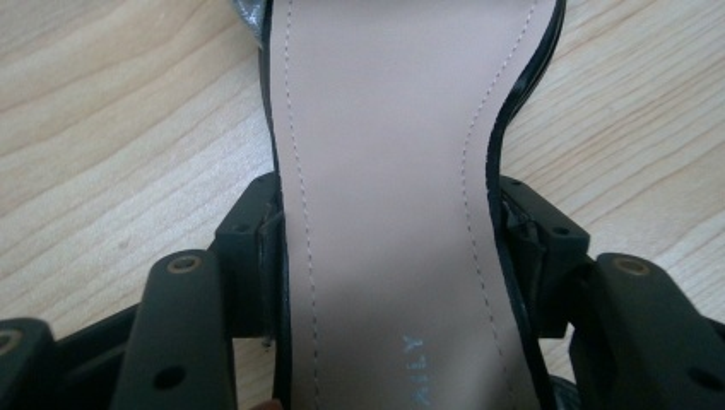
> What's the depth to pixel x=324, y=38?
8.7 centimeters.
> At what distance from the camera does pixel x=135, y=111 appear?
11.0 centimeters.
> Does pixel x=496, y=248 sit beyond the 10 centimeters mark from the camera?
No.
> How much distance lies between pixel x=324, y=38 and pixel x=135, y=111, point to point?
6.4 centimeters.
